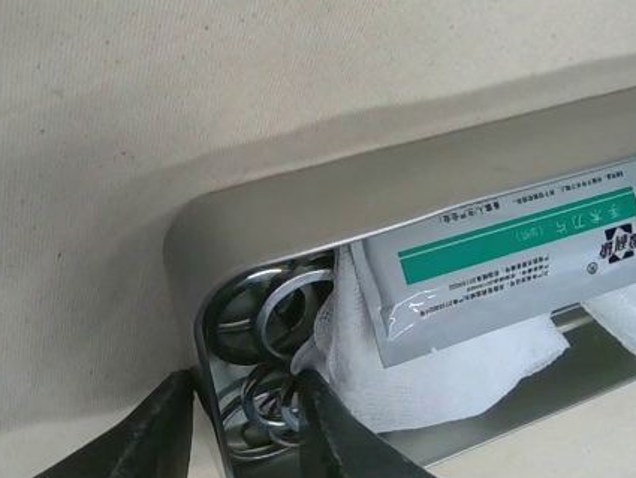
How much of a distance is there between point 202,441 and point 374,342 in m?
0.062

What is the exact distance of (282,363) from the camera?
0.461ft

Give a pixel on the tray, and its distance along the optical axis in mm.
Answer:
[419,186], 128 mm

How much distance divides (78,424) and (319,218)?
0.082m

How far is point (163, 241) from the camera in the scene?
12.6 cm

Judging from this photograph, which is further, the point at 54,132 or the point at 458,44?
the point at 458,44

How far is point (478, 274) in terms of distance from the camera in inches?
5.40

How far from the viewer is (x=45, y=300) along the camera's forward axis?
121mm

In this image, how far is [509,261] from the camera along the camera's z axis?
5.51 inches

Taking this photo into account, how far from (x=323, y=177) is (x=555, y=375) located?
0.363 feet

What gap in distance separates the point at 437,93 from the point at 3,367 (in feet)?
0.382

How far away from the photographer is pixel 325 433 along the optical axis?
9.8cm

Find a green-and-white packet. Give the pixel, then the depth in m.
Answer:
[524, 252], 0.141 m

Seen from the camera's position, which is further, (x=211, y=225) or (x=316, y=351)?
(x=316, y=351)

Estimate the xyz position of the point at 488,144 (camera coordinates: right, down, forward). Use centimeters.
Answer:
(4.0, -2.2, 14.1)

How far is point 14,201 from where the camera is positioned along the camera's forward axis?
0.108 m

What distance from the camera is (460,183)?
0.129m

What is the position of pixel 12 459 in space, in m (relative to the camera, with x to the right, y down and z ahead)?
(-0.077, 0.055, 0.137)
